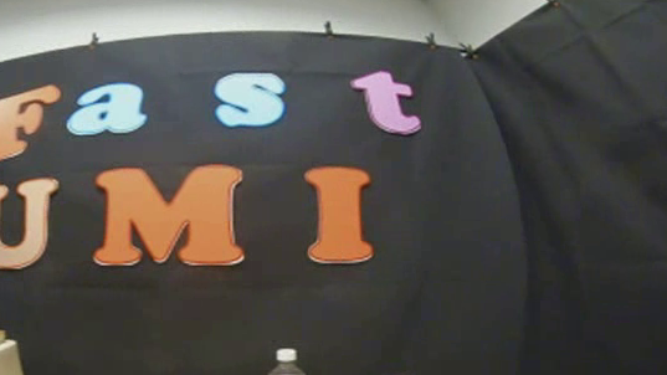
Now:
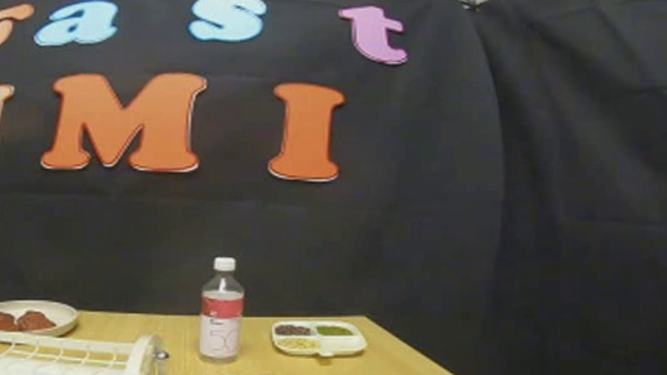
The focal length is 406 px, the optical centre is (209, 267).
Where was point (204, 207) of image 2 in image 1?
[252, 296]
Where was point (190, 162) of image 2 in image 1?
[236, 254]
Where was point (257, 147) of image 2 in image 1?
[296, 234]
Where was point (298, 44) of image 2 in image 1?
[320, 123]
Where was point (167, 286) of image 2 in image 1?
[224, 370]
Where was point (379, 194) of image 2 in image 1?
[410, 265]
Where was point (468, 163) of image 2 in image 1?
[488, 222]
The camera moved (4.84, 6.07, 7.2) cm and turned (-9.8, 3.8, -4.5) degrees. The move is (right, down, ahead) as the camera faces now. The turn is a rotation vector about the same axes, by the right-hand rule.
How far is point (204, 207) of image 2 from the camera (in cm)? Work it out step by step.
Same point in image 1: (252, 296)
Lens distortion: too large to triangulate
Depth ≈ 83.0 cm
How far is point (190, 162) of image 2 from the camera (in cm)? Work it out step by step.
Same point in image 1: (236, 254)
Lens distortion: too large to triangulate
Depth ≈ 81.6 cm
